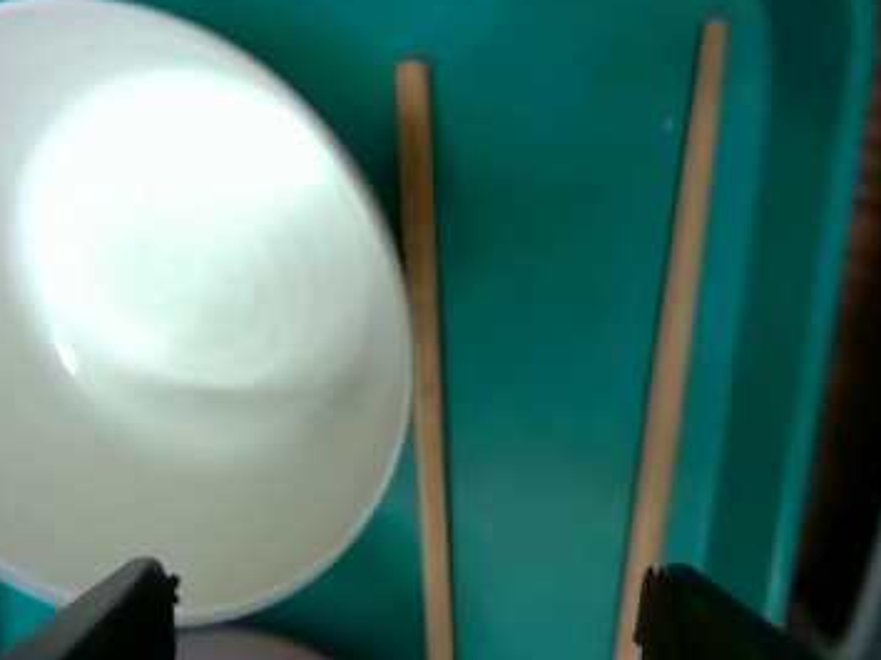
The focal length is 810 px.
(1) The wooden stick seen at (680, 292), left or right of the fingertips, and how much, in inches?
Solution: 2.3 in right
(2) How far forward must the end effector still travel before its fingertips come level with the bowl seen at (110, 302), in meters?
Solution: About 0.105 m
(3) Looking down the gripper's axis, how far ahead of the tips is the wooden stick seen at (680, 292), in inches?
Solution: About 3.4 in
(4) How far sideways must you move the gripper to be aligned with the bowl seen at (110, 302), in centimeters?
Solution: 7.2 cm left
